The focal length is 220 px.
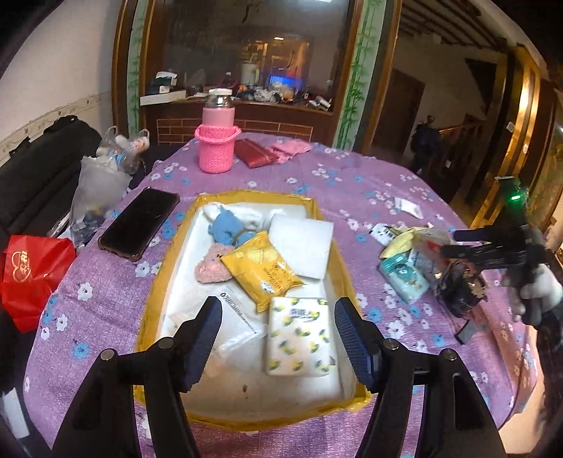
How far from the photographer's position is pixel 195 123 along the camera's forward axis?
1073 mm

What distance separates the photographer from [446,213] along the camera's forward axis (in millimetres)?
520

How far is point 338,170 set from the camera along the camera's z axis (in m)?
0.566

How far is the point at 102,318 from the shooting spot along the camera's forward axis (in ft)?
0.559

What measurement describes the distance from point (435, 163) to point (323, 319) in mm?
3540

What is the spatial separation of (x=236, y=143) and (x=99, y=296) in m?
0.501

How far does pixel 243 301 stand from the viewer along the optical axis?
0.745 feet

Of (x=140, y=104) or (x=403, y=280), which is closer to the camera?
(x=403, y=280)

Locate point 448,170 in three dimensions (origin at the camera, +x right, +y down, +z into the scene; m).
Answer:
(2.613, -1.117, 2.414)

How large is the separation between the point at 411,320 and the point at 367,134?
4.409 feet

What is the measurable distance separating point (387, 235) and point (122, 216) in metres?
0.449

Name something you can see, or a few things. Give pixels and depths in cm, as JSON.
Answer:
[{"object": "white folded cloth", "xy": [302, 246], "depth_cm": 24.8}, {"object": "yellow packet", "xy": [260, 267], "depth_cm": 22.0}, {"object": "purple flowered tablecloth", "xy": [316, 183], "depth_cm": 47.4}, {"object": "red pouch", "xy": [253, 153], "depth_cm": 51.0}, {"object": "pink cloth", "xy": [289, 150], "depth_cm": 54.8}, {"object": "black phone", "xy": [139, 223], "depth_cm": 27.6}]

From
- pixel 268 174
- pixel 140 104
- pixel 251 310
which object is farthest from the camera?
pixel 140 104

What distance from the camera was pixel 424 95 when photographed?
3048mm

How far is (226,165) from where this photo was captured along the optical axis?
0.442 meters

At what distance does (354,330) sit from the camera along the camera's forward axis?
0.085m

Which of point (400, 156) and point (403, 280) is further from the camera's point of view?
point (400, 156)

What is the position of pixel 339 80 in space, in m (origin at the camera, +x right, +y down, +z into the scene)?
(0.365, -0.978, 0.990)
